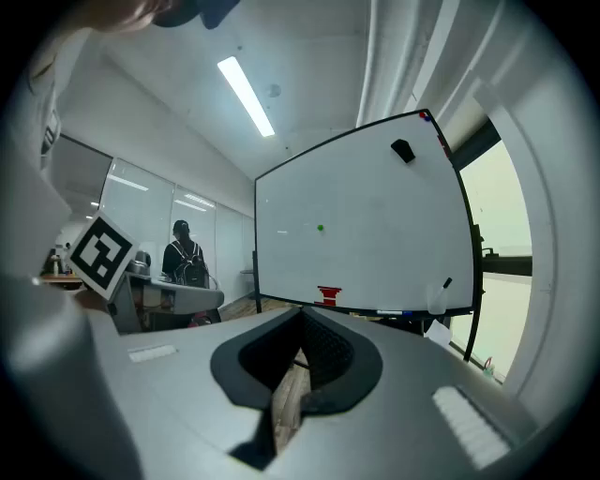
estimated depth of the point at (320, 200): 70.9 cm.
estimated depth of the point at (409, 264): 46.7 cm.
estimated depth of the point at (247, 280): 358.0 cm.
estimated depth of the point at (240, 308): 242.9 cm.
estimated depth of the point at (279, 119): 183.4 cm.
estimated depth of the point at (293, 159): 82.6 cm.
